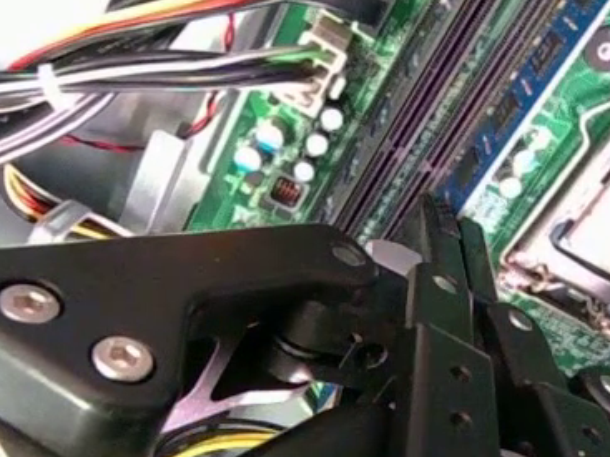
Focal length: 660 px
The depth of the spot at x=125, y=383 is 7.4 cm.
In this image, the depth of the spot at x=383, y=411 is roughly 8.8 cm.
From the lens, the spot at x=178, y=311 is about 8.8 cm away.
